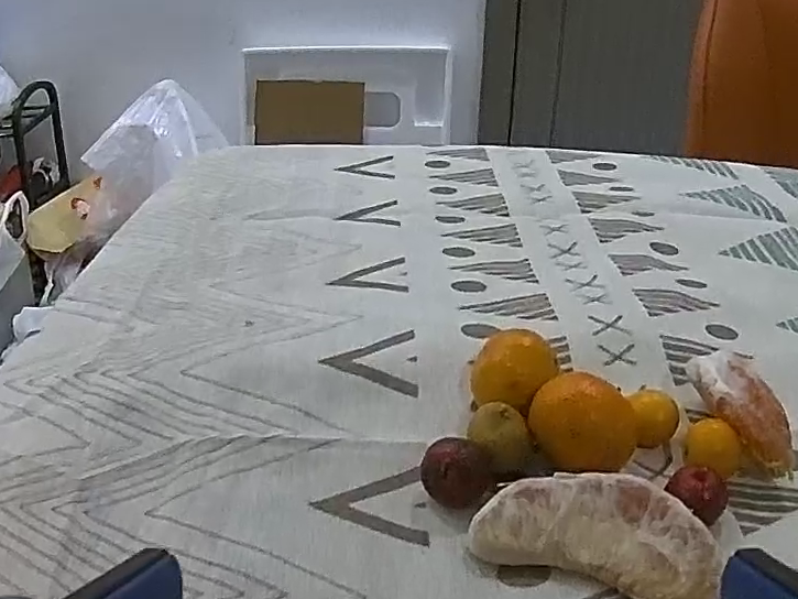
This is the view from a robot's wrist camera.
Wedging a spacer between the peeled segment at <620, 532> and the red fruit at <455, 468>, should it be placed just right or left of the peeled segment at <620, 532> in the image?
Left.
Would a block dropped immediately to the image-right of the peeled segment at <620, 532> crowd the space between the peeled segment at <620, 532> and the red fruit at <455, 468>?
No.
